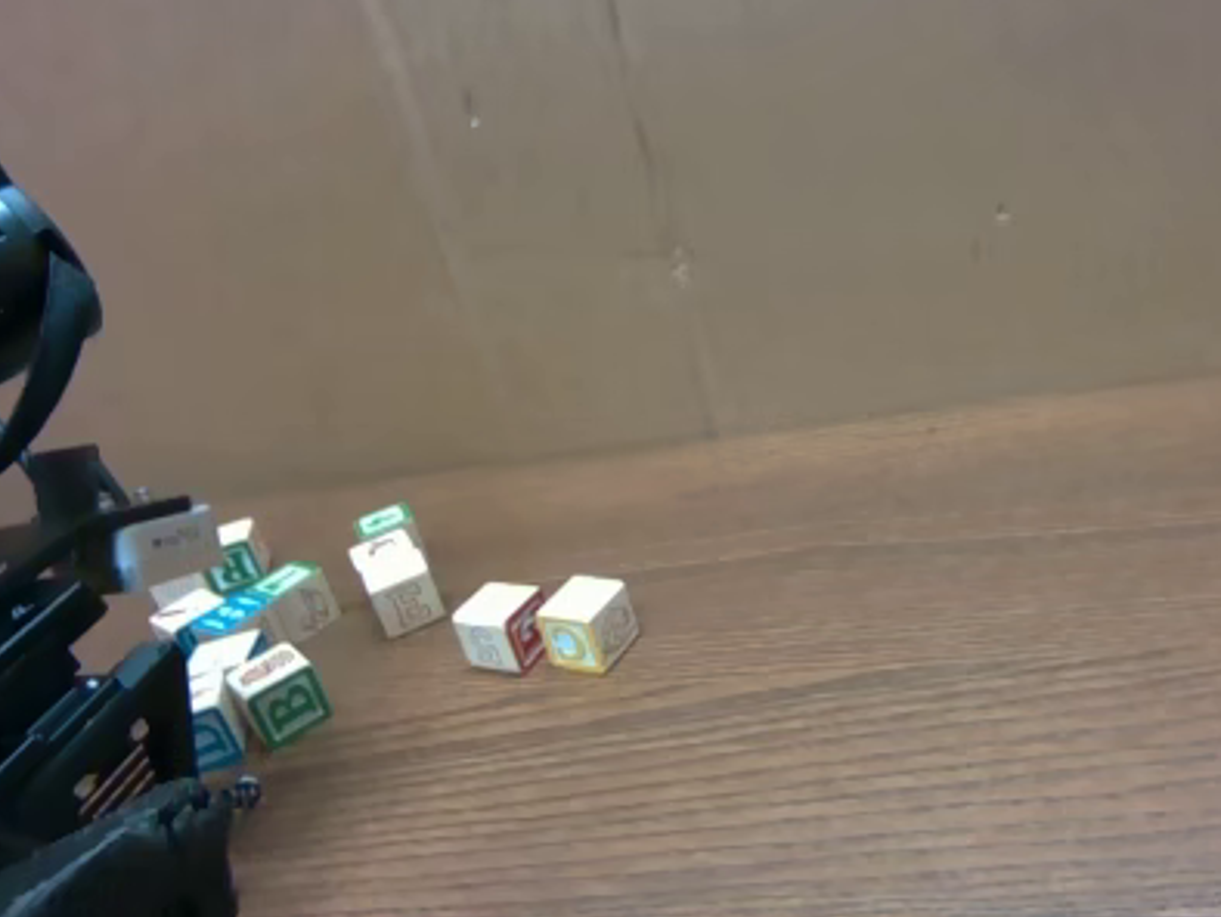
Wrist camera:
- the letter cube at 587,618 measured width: 4.2 cm
